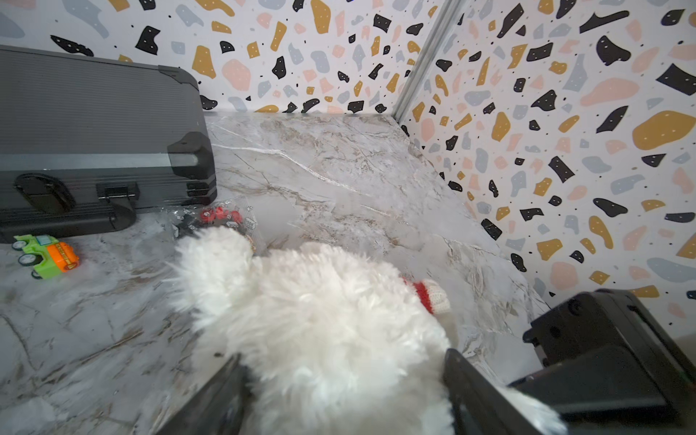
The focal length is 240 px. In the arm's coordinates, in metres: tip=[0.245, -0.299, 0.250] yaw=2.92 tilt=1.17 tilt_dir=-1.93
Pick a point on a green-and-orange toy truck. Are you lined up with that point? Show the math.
Green-and-orange toy truck: pixel (56, 257)
Going straight down, the gripper lands at: (341, 370)
Gap right in the picture ≈ -0.253 m
Gap up in the picture ≈ 0.127 m
Picture right, in the arm's axes = (cos(yaw), sin(yaw)) = (cos(2.92), sin(2.92)) = (-0.976, 0.220)
Picture up, in the arm's axes = (-sin(yaw), cos(yaw)) = (-0.220, -0.976)
Move = gap right × picture right + gap up × picture up = -0.253 × (-0.976, 0.220) + 0.127 × (-0.220, -0.976) = (0.219, -0.180) m
Target = tip + move = (0.245, -0.299) + (0.219, -0.180) = (0.464, -0.479) m
Distance to move = √(0.219² + (-0.180)²) = 0.283 m
Lined up (within 0.02 m)? 0.283 ≥ 0.02, so no
